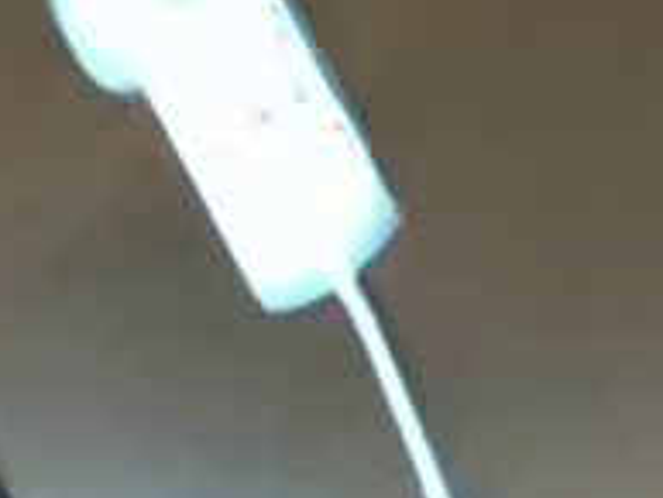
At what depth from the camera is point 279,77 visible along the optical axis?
432 mm

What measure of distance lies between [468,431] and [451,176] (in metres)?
0.102

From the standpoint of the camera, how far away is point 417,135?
0.461m

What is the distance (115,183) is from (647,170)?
21.8 cm

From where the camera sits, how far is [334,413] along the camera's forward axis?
1.507 ft

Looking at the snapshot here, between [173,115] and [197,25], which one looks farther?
[173,115]

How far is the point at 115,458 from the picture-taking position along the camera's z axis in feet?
1.488

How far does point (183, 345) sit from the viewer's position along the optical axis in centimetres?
45.5

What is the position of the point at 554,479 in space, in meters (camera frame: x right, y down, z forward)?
(0.087, 0.090, 0.465)

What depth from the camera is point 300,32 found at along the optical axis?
0.438 meters

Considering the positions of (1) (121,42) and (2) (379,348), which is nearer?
(1) (121,42)

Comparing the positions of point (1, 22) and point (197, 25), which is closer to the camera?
point (197, 25)

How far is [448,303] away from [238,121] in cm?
11.4

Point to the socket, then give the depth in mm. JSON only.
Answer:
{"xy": [211, 15], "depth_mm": 401}

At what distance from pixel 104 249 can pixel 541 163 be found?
7.16 inches

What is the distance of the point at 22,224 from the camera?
0.451 m

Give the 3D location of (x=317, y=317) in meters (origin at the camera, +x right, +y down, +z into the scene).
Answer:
(-0.007, 0.027, 0.458)

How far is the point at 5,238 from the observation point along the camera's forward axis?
45.1 centimetres
